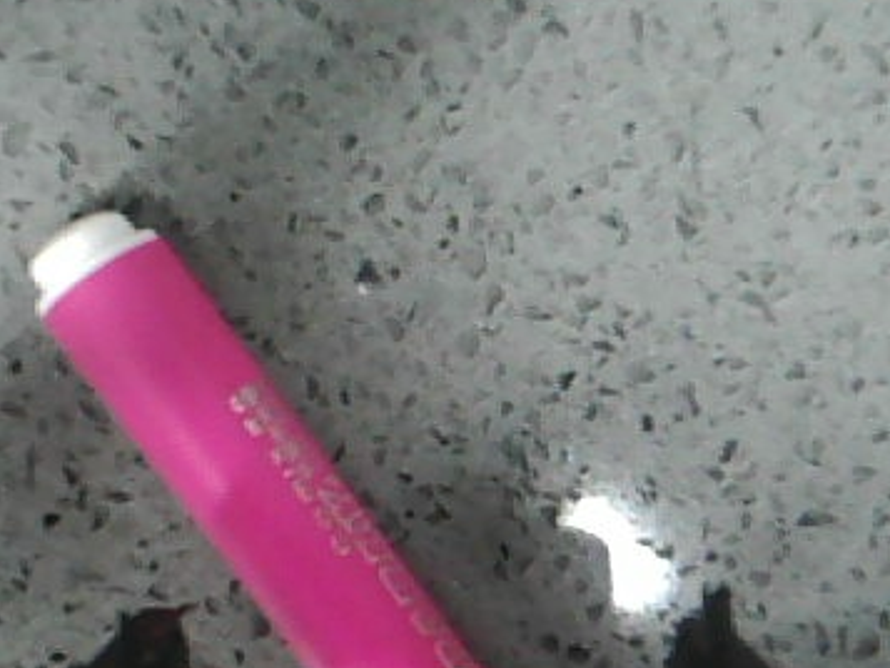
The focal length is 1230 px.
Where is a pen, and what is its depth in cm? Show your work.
Location: (138, 325)
Endpoints: (307, 667), (418, 583)
Size in pixels = sqrt((418 - 307)^2 + (667 - 583)^2) = 139 px
Real size: about 1.5 cm
Distance from the camera = focal length * real size / size in pixels = 1230 * 1.5 / 139 = 13.3 cm
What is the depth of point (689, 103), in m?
0.146
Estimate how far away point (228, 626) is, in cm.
14.1
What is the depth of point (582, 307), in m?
0.145
